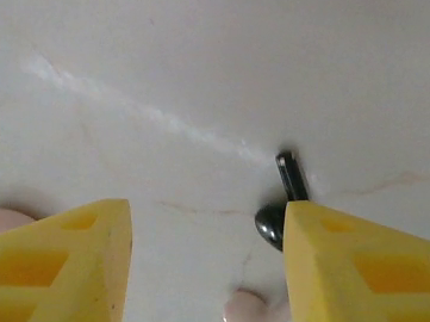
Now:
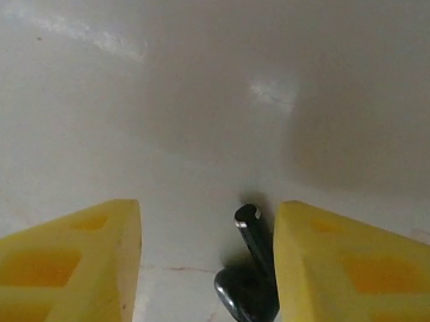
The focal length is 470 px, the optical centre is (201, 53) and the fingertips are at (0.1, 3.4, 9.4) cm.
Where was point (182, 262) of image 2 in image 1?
[228, 205]
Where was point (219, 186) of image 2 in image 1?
[263, 139]
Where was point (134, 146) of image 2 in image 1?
[203, 107]
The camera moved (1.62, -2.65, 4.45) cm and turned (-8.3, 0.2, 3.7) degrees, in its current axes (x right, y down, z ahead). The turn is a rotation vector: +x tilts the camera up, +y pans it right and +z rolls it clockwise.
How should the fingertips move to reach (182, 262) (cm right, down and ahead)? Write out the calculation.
Same point in image 1: (228, 205)
Lens distortion: small
Without the rotation = (228, 205) rotated by (8.3, -0.2, -3.7) degrees = (233, 131)
Disparity in y = 131 - 262 = -131 px
Pixels from centre = 131 - 53 = 78 px
Depth = (focal length × move down - pixels from centre × move ahead) / disparity = (470 × (-2.65) - 78 × 4.45) / (-131) = (-1245.5 - 347.1) / (-131) = -1592.6 / (-131) = 12.2 cm
Right of the camera = (x - centre x) × depth / focal length = (182 - 201) × 12.2 / 470 = -0.5 cm
Down from the camera = (y - centre y) × depth / focal length = (262 - 53) × 12.2 / 470 = 5.4 cm
Offset = (right, down, depth) - fingertips = (-0.5, 5.4, 12.2) - (0.1, 3.4, 9.4) = (-0.6, 2.0, 2.8) cm
Between the fingers? no
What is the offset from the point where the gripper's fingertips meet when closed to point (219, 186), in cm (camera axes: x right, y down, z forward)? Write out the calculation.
Same point in image 1: (263, 139)
Lens distortion: small
Without the rotation = (263, 139) rotated by (8.3, -0.2, -3.7) degrees = (264, 66)
Disparity in y = 66 - 186 = -120 px
Pixels from centre = 66 - 53 = 13 px
Depth = (focal length × move down - pixels from centre × move ahead) / disparity = (470 × (-2.65) - 13 × 4.45) / (-120) = (-1245.5 - 57.85) / (-120) = -1303.35 / (-120) = 10.9 cm
Right of the camera = (x - centre x) × depth / focal length = (219 - 201) × 10.9 / 470 = 0.4 cm
Down from the camera = (y - centre y) × depth / focal length = (186 - 53) × 10.9 / 470 = 3.1 cm
Offset = (right, down, depth) - fingertips = (0.4, 3.1, 10.9) - (0.1, 3.4, 9.4) = (0.3, -0.3, 1.5) cm
Between the fingers? maybe
